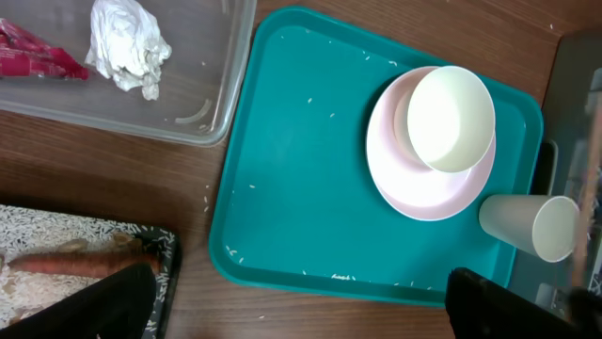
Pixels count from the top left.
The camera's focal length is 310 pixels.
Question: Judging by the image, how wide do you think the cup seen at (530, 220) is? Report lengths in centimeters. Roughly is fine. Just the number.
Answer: 7

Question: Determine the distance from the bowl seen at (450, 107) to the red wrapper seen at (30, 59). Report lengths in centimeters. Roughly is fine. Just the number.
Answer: 43

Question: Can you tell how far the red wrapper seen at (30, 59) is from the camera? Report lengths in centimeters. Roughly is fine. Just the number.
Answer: 25

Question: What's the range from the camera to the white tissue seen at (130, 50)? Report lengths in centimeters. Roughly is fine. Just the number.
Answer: 26

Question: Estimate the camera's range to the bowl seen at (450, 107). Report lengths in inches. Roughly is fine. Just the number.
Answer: 15

